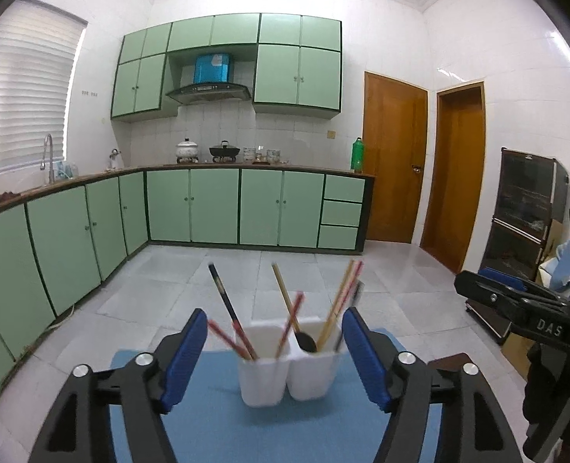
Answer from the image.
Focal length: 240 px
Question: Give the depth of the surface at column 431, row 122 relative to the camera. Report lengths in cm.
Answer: 227.2 cm

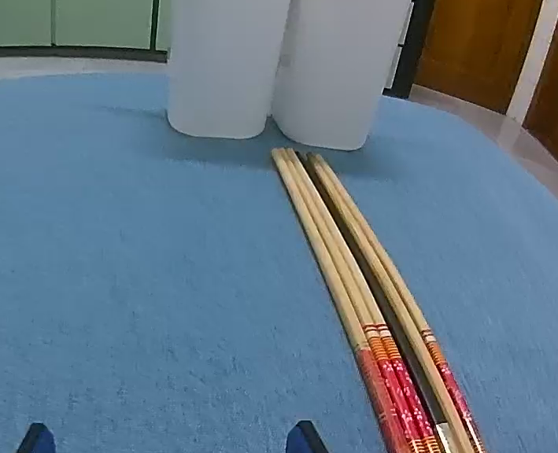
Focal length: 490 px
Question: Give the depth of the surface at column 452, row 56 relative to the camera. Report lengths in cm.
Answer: 260.1 cm

